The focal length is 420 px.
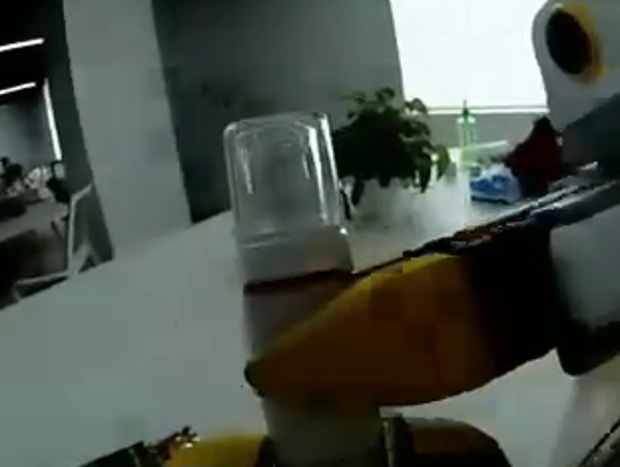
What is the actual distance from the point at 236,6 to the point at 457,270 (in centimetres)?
354.6

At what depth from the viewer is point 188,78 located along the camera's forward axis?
361.7 cm

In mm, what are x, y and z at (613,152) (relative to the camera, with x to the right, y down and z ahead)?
(103, -27, 114)

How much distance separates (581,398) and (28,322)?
1.077 meters

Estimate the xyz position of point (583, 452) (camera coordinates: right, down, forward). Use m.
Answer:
(0.277, 0.225, 0.321)

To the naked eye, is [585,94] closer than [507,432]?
Yes

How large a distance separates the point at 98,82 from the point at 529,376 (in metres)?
2.994

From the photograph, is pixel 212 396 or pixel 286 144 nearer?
pixel 286 144

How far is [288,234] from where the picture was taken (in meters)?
0.099

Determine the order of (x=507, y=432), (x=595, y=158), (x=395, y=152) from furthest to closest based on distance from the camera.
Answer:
(x=395, y=152) > (x=507, y=432) > (x=595, y=158)

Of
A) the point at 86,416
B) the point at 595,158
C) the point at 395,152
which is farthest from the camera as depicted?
the point at 395,152

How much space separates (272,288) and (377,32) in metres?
2.728

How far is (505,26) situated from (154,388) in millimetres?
2396

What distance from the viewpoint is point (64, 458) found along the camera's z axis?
0.424 meters

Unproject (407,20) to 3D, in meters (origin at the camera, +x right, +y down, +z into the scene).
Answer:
(0.604, -1.314, 2.333)

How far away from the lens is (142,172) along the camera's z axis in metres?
2.931

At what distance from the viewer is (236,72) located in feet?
10.667

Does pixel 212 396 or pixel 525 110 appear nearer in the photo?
pixel 212 396

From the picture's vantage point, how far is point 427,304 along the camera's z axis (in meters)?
0.071

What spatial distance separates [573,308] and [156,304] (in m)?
0.867

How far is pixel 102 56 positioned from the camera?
2540mm

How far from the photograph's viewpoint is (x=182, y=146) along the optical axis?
3907mm

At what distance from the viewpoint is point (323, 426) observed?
0.314ft
